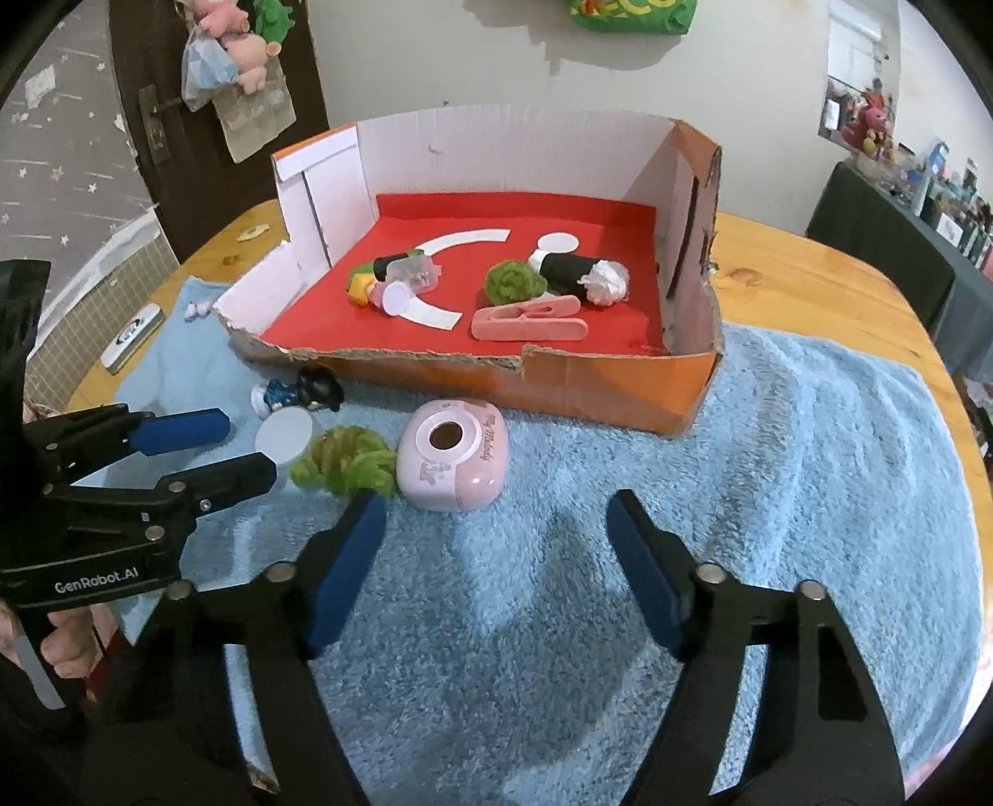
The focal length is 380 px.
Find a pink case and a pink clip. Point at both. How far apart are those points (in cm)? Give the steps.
Pink case: pixel (453, 462), depth ≈ 14.1 cm
Pink clip: pixel (528, 326), depth ≈ 19.6 cm
Gap in the image plane ≈ 6.9 cm
Depth gap = 19.6 − 14.1 = 5.5 cm
Distance = √(gap in the image plane² + depth gap²) = √(6.9² + 5.5²) = 8.8 cm
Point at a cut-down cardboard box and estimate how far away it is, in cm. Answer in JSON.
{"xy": [596, 397], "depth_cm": 14.8}
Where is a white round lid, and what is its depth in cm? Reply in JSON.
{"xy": [284, 438], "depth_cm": 17.0}
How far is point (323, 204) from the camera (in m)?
0.26
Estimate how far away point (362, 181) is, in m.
0.30
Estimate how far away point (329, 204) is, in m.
0.27
